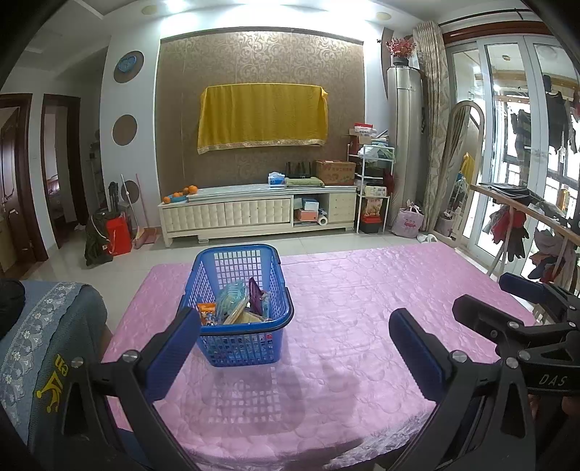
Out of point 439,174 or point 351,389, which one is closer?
point 351,389

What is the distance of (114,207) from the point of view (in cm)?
151.4

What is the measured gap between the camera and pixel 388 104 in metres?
1.693

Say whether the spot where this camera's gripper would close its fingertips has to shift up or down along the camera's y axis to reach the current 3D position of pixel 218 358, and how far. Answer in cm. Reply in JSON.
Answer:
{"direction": "down", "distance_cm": 15.2}

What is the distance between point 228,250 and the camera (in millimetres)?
482

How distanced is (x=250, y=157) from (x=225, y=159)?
22.4cm

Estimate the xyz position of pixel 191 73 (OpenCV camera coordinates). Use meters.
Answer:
(-0.865, -1.444, 1.351)

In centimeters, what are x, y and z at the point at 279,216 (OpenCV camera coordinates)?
(-10.8, -20.5, 177.1)

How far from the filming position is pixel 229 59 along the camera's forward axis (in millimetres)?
1369

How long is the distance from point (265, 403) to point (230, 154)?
1870 mm

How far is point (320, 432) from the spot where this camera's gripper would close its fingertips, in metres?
0.258

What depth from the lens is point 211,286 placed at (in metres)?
0.477

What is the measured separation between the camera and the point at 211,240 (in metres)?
1.745

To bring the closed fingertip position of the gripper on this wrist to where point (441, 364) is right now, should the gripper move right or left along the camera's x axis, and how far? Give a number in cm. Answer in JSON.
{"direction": "right", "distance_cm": 5.4}

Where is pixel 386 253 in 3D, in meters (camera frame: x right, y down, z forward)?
(0.323, 0.041, 0.719)

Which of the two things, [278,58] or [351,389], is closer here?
[351,389]

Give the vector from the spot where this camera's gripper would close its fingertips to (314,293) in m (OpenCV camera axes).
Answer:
(0.053, 0.093, 0.408)

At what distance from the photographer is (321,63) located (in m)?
1.523

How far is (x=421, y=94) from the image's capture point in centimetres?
146.0

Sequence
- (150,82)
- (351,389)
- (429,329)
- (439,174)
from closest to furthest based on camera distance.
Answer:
1. (351,389)
2. (429,329)
3. (150,82)
4. (439,174)

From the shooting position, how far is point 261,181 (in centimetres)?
193.5

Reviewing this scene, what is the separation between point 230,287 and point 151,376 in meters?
0.416

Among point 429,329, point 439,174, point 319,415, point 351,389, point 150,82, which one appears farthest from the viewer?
point 439,174

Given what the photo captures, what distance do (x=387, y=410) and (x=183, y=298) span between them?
37.6cm

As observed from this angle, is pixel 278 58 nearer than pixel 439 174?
Yes

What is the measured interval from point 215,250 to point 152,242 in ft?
5.379

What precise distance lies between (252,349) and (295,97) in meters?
1.894
